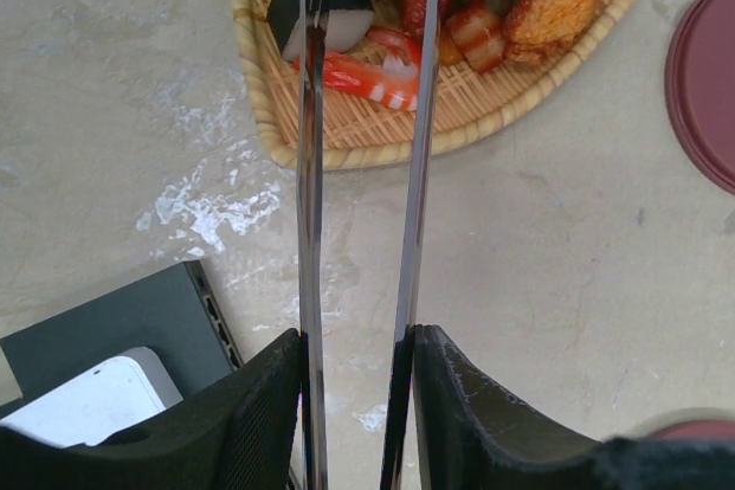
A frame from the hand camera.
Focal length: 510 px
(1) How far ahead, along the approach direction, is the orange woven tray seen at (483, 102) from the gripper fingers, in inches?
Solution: 6.4
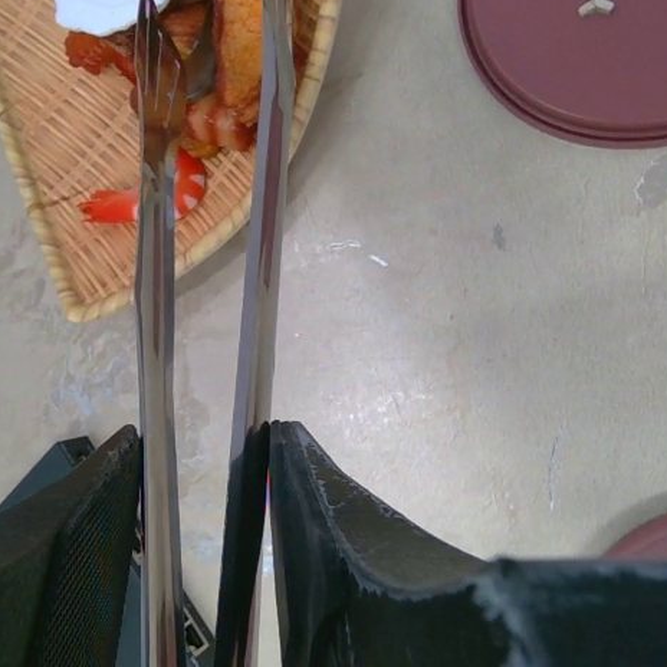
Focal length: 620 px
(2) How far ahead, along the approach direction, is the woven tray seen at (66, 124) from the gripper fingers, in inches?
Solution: 9.8
